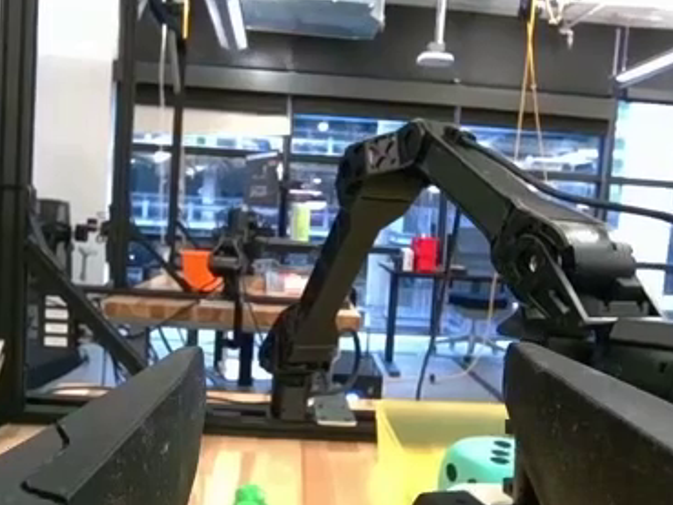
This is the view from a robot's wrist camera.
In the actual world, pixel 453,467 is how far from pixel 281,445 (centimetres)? 25.6
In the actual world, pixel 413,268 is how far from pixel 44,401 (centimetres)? 344.6
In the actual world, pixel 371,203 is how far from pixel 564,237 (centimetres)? 25.2
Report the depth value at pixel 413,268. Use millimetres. 4091
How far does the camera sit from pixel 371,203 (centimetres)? 59.8
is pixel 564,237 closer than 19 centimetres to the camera no
